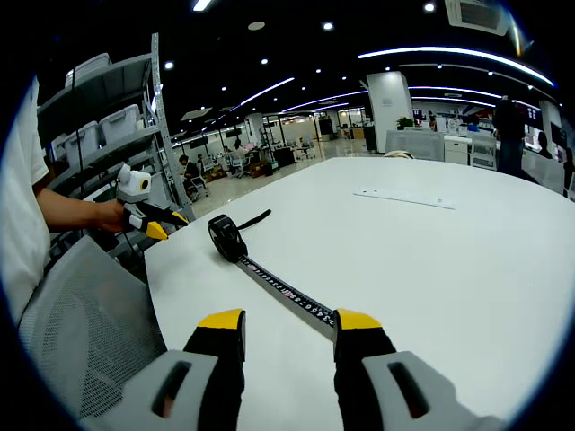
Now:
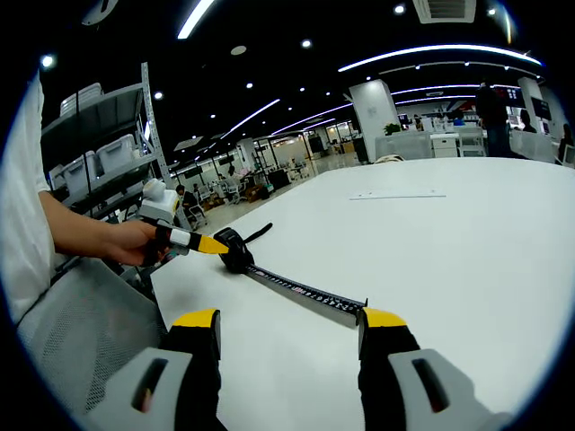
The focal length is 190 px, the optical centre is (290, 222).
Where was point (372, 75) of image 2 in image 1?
[392, 66]
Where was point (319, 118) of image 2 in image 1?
[332, 101]
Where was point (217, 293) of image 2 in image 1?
[209, 281]
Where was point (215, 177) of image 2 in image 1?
[220, 149]
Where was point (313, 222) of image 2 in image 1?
[312, 214]
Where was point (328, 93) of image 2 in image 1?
[344, 78]
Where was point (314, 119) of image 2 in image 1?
[326, 101]
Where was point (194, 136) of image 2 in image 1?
[203, 107]
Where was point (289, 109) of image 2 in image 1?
[303, 88]
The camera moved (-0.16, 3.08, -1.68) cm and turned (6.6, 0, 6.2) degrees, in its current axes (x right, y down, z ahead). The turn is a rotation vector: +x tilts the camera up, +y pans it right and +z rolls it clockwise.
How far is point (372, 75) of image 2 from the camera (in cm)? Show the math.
In image 1: (392, 66)
Lens distortion: too large to triangulate
Estimated depth ≈ 365.7 cm
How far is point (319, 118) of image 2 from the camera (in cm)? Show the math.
In image 1: (332, 101)
Lens distortion: too large to triangulate
Estimated depth ≈ 519.3 cm
